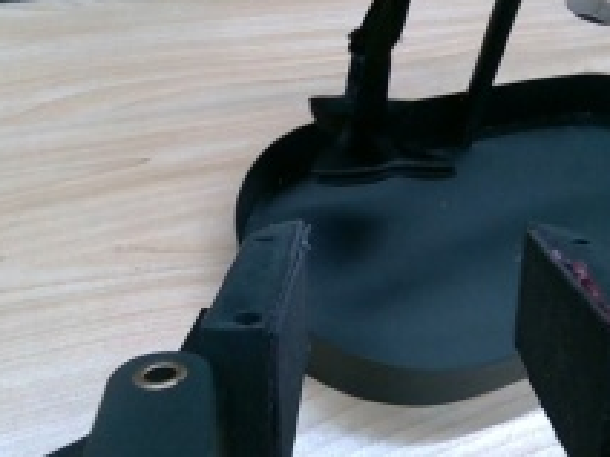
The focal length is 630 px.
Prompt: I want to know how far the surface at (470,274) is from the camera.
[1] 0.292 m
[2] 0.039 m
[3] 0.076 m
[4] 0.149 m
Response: [1]

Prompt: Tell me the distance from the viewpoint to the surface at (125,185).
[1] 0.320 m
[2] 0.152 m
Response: [1]

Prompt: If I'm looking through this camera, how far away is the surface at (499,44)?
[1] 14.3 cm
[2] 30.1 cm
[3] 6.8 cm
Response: [2]

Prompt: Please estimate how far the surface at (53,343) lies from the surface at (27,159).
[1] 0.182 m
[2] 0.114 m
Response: [2]

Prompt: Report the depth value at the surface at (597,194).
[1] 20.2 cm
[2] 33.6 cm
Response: [2]

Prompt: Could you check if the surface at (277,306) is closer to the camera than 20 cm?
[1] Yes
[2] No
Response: [1]

